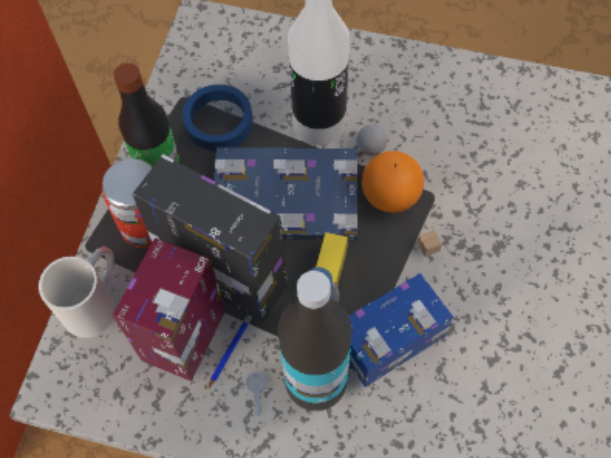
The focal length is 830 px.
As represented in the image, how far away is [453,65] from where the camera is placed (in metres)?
1.224

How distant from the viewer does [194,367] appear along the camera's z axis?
1.006 meters

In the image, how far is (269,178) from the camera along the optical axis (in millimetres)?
1127

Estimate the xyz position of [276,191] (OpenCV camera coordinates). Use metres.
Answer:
(-0.040, -0.051, 1.119)

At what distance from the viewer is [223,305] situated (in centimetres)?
103.8

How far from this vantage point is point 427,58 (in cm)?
123.1

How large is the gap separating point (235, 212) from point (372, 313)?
20.8cm

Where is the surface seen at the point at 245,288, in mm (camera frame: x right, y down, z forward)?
(-71, 70, 973)

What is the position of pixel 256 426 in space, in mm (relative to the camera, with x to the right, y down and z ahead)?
(-60, 236, 993)

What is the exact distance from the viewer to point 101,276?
1.055m

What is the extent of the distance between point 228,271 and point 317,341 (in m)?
0.186

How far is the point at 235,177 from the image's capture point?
1.129 metres

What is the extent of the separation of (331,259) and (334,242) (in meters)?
0.024

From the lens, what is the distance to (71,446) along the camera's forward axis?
173.6cm

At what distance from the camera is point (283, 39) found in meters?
1.252
